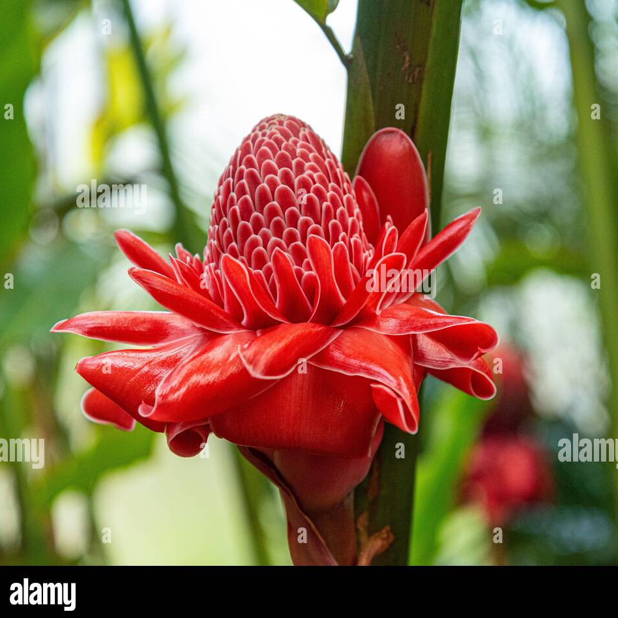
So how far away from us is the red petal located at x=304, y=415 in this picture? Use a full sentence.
The distance from the camera to the red petal located at x=304, y=415 comes out to 35.6 cm.

